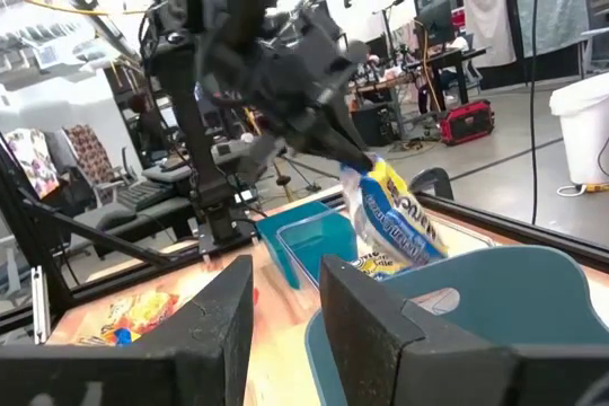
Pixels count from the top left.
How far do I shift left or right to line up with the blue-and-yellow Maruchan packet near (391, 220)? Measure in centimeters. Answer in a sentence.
The lateral move that lines the hand up with the blue-and-yellow Maruchan packet near (391, 220) is 12.1 cm right.
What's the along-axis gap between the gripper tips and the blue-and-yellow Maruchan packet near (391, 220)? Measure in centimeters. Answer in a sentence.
Along the gripper's pointing direction, the blue-and-yellow Maruchan packet near (391, 220) lies ahead of the fingertips by 23.0 cm.
